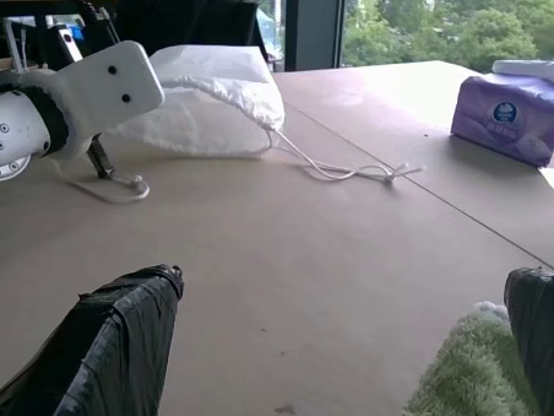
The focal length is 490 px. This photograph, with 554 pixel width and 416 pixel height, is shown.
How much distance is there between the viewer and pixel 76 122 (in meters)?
0.336

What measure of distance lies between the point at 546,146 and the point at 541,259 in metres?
0.213

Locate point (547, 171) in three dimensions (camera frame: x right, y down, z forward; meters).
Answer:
(0.277, -0.038, 0.485)

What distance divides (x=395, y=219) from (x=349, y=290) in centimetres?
11.4

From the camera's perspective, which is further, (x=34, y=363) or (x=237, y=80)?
(x=237, y=80)

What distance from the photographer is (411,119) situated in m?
0.642

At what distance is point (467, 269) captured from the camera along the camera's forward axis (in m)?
0.335

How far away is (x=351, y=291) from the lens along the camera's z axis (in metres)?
0.312

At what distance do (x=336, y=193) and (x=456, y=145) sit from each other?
0.211 metres

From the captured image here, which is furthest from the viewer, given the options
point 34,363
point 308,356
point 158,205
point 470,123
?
point 470,123

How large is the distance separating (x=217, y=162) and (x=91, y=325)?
425 millimetres

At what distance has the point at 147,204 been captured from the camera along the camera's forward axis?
1.324 feet

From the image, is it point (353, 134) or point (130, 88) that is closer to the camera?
point (130, 88)

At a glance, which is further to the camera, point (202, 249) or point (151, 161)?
point (151, 161)

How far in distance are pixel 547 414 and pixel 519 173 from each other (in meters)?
0.487

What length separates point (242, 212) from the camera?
15.83 inches

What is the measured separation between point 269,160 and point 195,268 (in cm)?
20.2

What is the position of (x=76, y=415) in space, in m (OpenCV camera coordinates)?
(-0.024, 0.025, 0.056)

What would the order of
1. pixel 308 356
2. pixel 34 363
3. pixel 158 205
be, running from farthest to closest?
pixel 158 205
pixel 308 356
pixel 34 363

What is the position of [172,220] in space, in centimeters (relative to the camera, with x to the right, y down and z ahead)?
(-8.3, 1.0, 38.4)

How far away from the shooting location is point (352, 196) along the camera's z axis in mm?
438

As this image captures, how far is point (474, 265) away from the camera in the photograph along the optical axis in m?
0.340

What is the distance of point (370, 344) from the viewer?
268 millimetres
